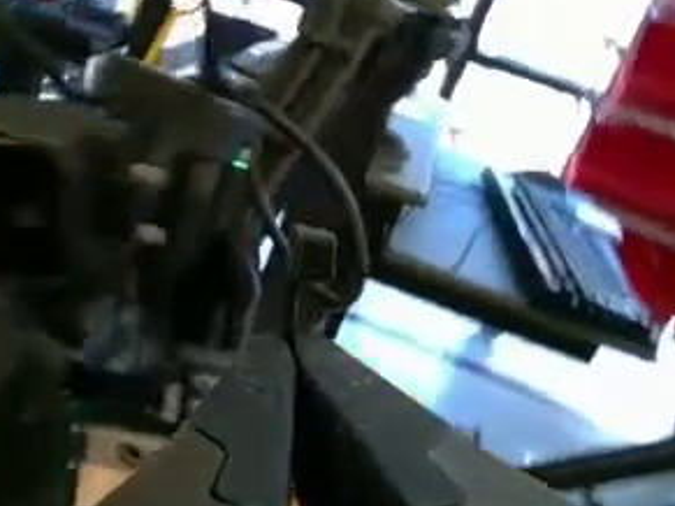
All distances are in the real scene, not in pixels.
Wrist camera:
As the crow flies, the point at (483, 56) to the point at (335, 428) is 3.3 m.
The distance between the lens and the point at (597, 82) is 3.0 m.
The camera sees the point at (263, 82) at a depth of 0.4 m.
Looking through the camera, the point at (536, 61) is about 3.2 m away.
